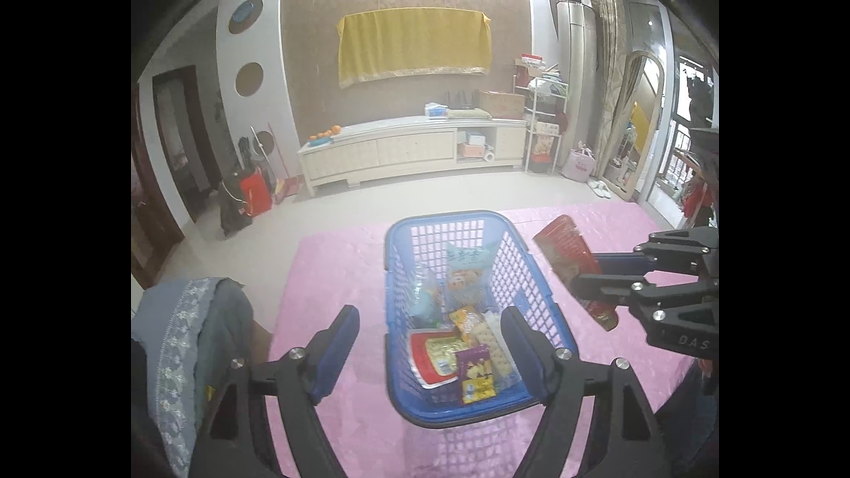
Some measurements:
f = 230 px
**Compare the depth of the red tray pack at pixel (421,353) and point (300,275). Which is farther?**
point (300,275)

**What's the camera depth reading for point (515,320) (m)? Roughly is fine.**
0.10 m

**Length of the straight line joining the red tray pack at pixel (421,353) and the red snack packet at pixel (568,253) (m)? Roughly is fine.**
0.20 m

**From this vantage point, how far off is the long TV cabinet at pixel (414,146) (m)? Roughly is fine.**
1.45 m

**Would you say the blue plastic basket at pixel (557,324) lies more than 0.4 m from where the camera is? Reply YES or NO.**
NO

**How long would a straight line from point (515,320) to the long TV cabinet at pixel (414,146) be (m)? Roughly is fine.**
1.55 m

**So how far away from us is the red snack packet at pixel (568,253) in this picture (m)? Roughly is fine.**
0.14 m

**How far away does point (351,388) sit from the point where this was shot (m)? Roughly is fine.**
0.26 m

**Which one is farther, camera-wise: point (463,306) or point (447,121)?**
point (447,121)

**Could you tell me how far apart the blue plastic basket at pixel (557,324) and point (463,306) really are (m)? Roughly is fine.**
0.17 m

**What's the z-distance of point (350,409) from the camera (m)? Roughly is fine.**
0.23 m

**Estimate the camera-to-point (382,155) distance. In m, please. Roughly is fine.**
1.45 m

